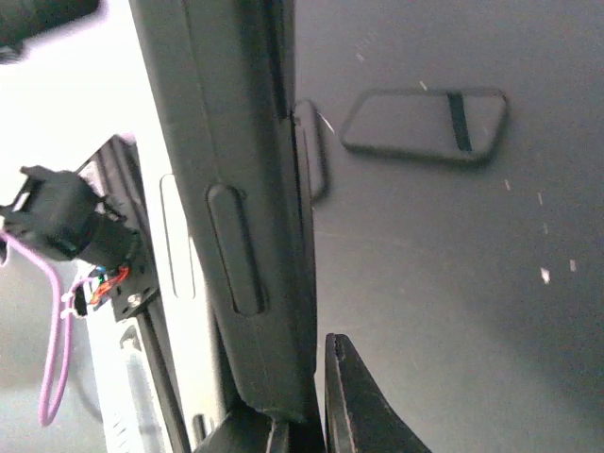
- distance from camera to the spot at x=16, y=361: 50.7 centimetres.
- line length the spot at x=543, y=366 to the spot at x=92, y=248: 44.3 centimetres.
- the spot at x=14, y=360 depth value: 50.9 centimetres.
- the spot at x=543, y=366 depth (from camera): 23.0 centimetres.
- farther item, the spot at x=483, y=82 vs the spot at x=92, y=248: The spot at x=92, y=248.
- the spot at x=470, y=198 compared to the spot at x=381, y=141, nearer: The spot at x=470, y=198.
